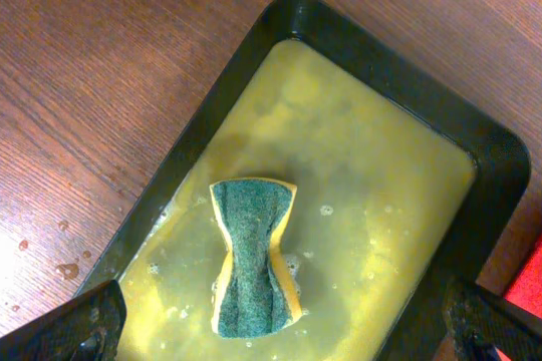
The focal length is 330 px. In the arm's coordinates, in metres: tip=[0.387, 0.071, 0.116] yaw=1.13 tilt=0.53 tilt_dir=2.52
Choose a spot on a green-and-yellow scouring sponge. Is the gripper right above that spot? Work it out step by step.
Green-and-yellow scouring sponge: at (254, 255)
Going straight down, the gripper lands at: (267, 250)
Offset right in the picture ≈ -0.008 m
Offset up in the picture ≈ -0.003 m
Picture right, in the arm's axes = (cos(yaw), sin(yaw)) = (cos(1.13), sin(1.13)) = (0.427, 0.904)
Picture up, in the arm's axes = (-sin(yaw), cos(yaw)) = (-0.904, 0.427)
Move = offset right · picture right + offset up · picture up = -0.008 · (0.427, 0.904) + (-0.003) · (-0.904, 0.427) = (-0.001, -0.009) m
Target = tip + move = (0.387, 0.071) + (-0.001, -0.009) = (0.386, 0.062) m
Distance to move = √((-0.001)² + (-0.009)²) = 0.009 m
Lined up (within 0.02 m)? 0.009 < 0.02, so yes
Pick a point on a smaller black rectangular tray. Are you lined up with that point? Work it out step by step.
Smaller black rectangular tray: at (487, 150)
Going straight down, the gripper lands at: (267, 250)
Offset right in the picture ≈ 0.150 m
Offset up in the picture ≈ 0.065 m
Picture right, in the arm's axes = (cos(yaw), sin(yaw)) = (cos(1.13), sin(1.13)) = (0.427, 0.904)
Picture up, in the arm's axes = (-sin(yaw), cos(yaw)) = (-0.904, 0.427)
Move = offset right · picture right + offset up · picture up = 0.150 · (0.427, 0.904) + 0.065 · (-0.904, 0.427) = (0.005, 0.163) m
Target = tip + move = (0.387, 0.071) + (0.005, 0.163) = (0.392, 0.234) m
Distance to move = √(0.005² + 0.163²) = 0.163 m
Lined up (within 0.02 m)? 0.163 ≥ 0.02, so no
